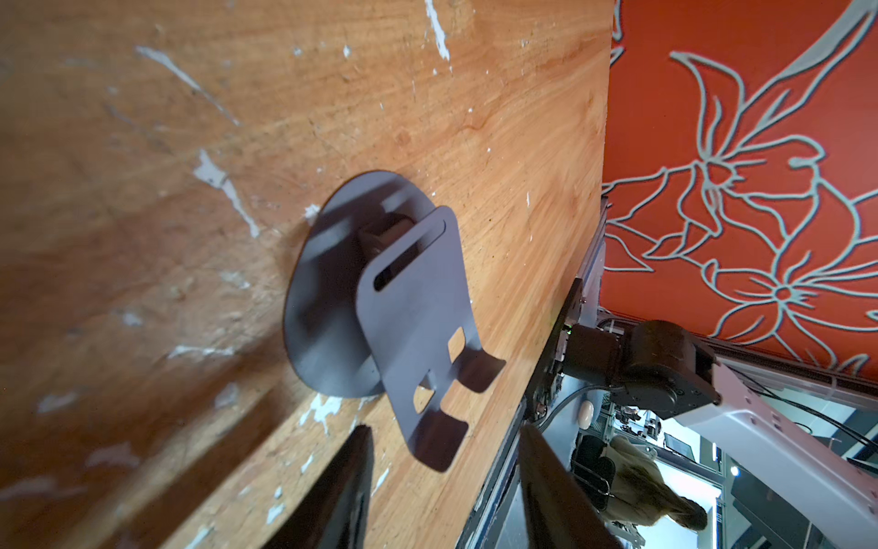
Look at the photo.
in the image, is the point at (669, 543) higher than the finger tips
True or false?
false
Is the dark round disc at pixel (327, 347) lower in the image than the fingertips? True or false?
false
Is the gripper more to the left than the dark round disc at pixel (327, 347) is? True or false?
false
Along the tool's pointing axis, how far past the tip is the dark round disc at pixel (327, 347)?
21 millimetres
